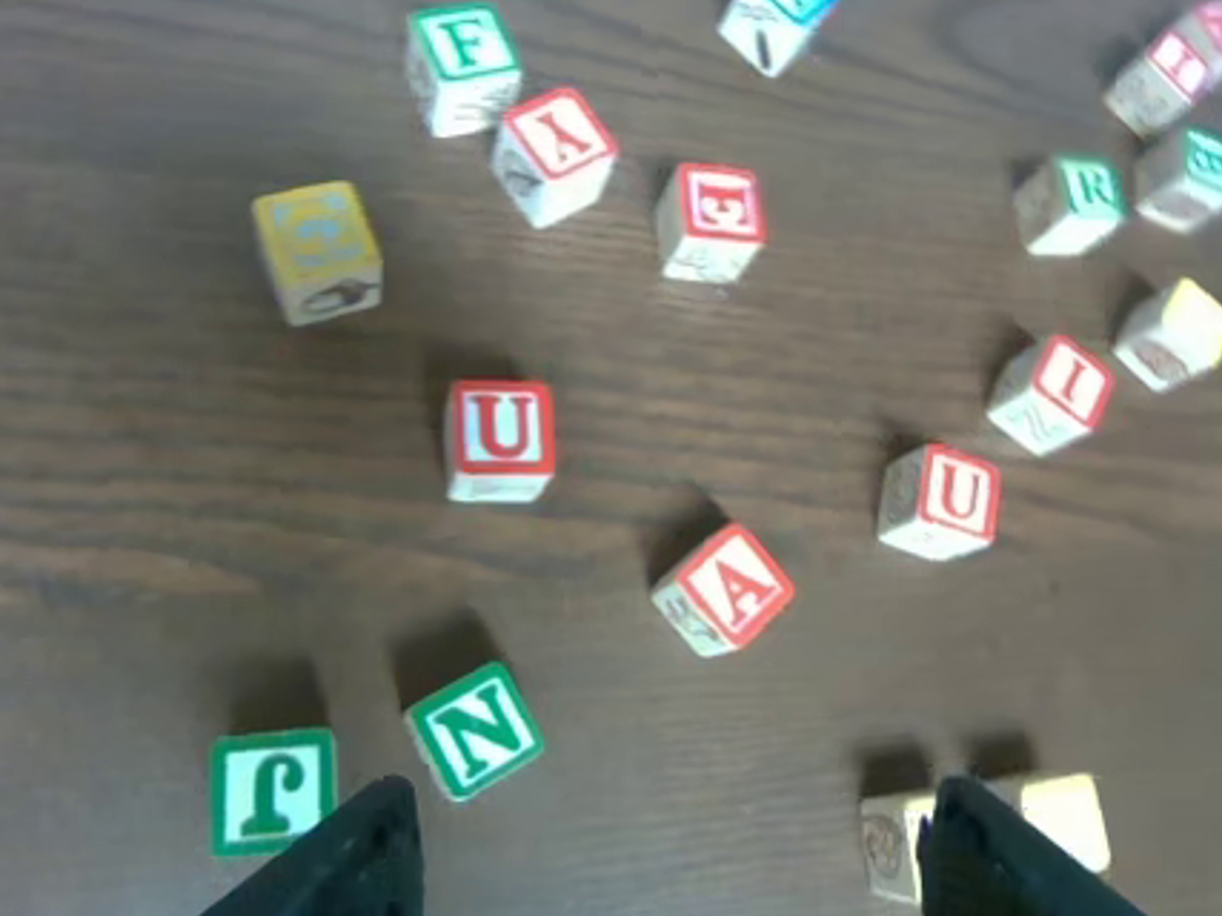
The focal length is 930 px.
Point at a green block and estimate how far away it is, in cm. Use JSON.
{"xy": [273, 768], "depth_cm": 24.0}
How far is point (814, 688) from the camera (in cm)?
32.4
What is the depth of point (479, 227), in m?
0.334
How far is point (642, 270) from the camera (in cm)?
34.9
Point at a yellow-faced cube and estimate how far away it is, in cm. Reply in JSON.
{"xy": [319, 241], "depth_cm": 28.2}
